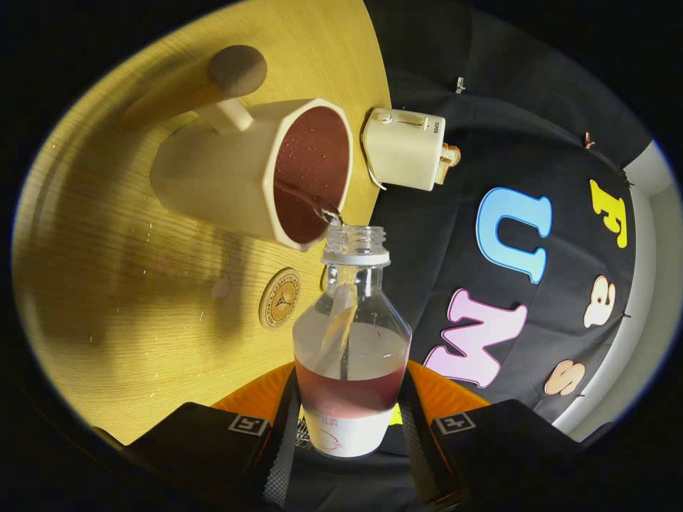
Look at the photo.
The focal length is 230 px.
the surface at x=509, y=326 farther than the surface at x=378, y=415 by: 48 centimeters
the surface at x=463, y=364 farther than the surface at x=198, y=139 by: 52 centimeters
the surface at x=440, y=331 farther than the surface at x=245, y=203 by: 56 centimeters
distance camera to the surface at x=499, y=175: 64 centimeters
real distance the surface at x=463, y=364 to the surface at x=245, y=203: 80 centimeters
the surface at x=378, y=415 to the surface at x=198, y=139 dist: 19 centimeters
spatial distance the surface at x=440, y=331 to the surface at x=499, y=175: 65 centimeters
